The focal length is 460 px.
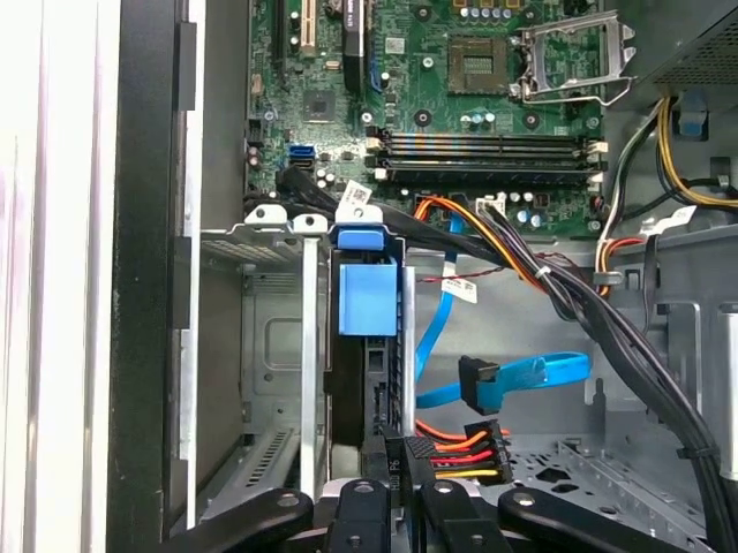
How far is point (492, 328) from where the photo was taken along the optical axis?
1.075ft

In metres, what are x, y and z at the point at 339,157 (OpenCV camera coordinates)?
(-0.018, -0.085, 0.312)

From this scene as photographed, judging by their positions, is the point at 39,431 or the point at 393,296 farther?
the point at 39,431

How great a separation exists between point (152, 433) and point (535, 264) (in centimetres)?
20.3

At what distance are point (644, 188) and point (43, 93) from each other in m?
0.439

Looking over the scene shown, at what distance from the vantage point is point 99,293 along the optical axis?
0.325 metres

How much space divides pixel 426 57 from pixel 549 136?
0.101 m

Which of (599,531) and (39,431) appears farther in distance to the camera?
(39,431)

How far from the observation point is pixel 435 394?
0.723ft

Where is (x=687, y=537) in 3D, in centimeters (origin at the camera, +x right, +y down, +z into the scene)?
(13.6, 10.8, 19.1)

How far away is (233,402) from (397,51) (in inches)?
10.19

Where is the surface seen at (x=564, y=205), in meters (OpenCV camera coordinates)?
(0.136, -0.052, 0.313)

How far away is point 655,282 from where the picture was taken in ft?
0.804

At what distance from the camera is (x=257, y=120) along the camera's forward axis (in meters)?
0.304

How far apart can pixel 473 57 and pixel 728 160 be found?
0.199 metres

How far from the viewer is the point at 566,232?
1.029 feet

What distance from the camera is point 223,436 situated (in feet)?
0.838

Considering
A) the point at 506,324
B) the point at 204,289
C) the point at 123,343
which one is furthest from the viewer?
the point at 506,324

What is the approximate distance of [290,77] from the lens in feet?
1.025

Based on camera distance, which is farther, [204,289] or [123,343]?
[204,289]

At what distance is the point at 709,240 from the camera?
21.5 centimetres

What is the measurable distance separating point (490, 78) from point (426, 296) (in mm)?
157

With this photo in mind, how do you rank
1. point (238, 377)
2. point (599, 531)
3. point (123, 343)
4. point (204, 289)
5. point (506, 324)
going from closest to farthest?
point (599, 531)
point (123, 343)
point (204, 289)
point (238, 377)
point (506, 324)
